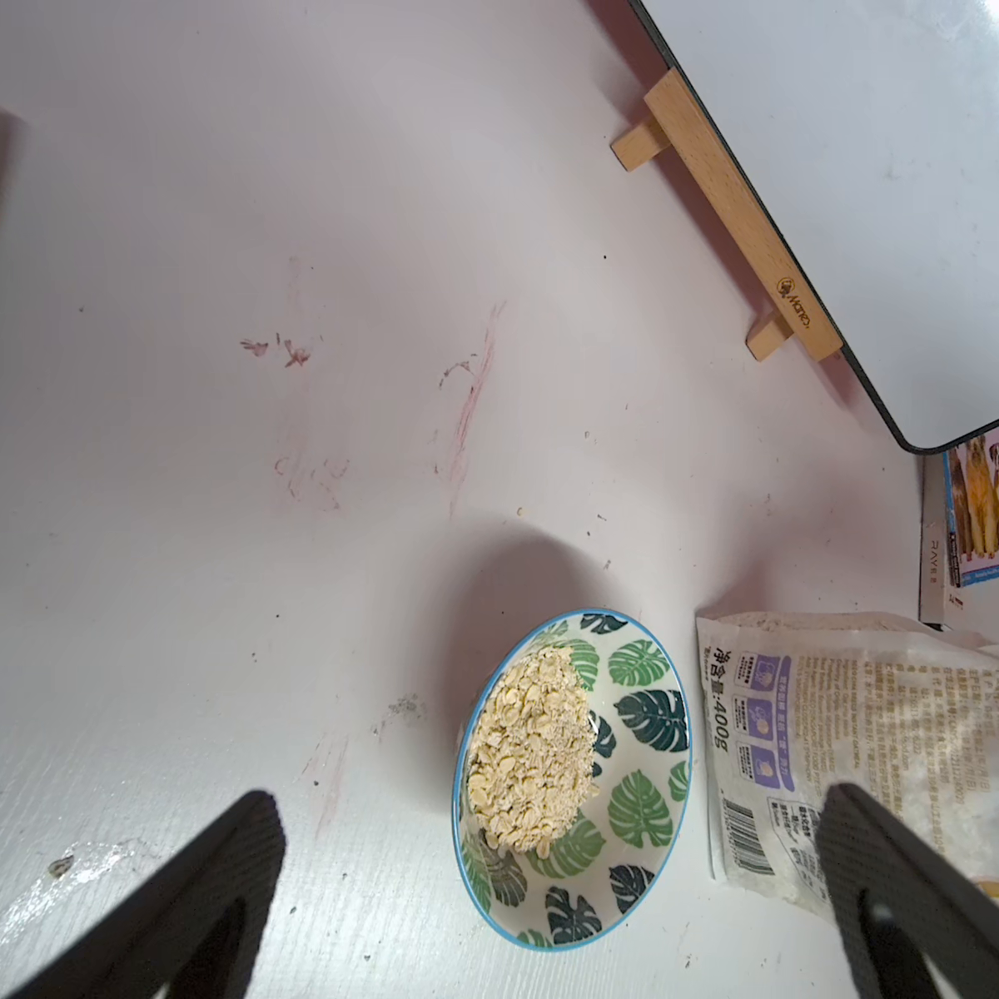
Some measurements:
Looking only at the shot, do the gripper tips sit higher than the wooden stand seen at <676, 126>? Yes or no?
No
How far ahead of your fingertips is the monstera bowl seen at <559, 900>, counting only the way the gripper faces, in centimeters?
Approximately 7.4cm
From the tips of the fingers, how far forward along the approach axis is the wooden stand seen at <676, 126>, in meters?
Approximately 0.303m
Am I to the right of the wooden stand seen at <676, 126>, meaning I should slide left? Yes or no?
No
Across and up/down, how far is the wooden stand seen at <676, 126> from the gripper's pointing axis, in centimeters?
Right: 7.0cm; up: 11.9cm
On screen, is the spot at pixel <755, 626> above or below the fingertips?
Above
